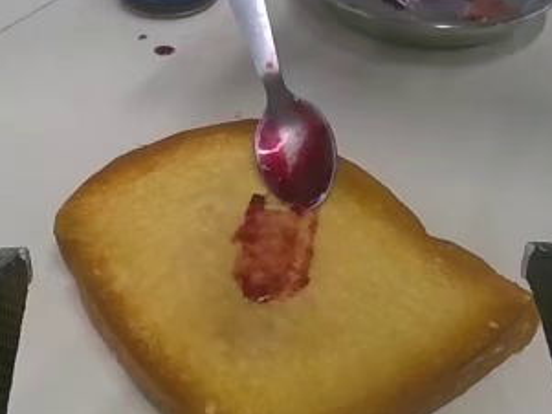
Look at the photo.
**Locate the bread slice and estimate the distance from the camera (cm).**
column 294, row 332, 21 cm

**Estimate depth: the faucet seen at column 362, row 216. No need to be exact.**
I don't see a faucet.

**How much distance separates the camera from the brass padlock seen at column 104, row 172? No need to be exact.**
I can't see the brass padlock here.

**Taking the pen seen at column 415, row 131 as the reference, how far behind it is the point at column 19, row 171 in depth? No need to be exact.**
I don't see the pen anywhere in the frame.

